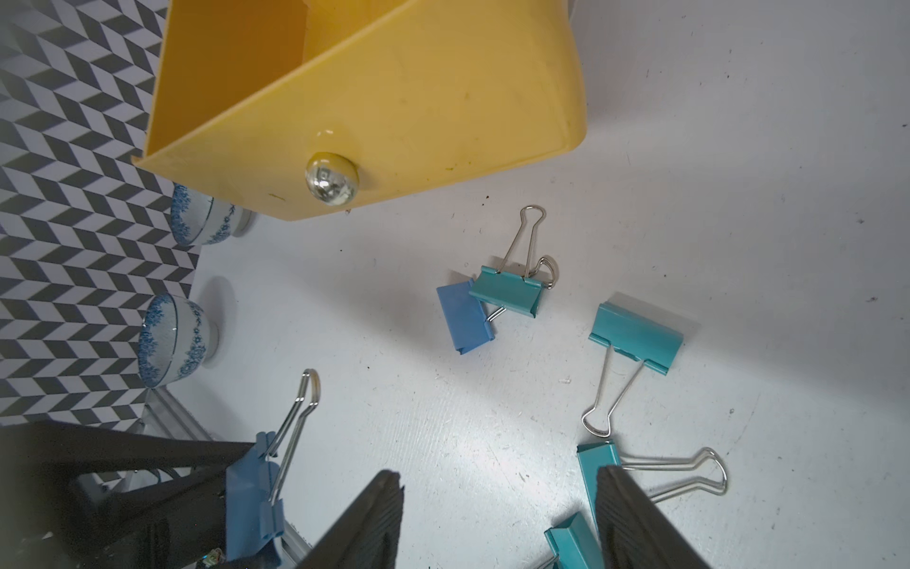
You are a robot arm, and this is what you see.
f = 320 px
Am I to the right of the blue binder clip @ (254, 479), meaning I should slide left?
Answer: yes
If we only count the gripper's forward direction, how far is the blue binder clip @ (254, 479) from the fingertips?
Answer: Close to 0.038 m.
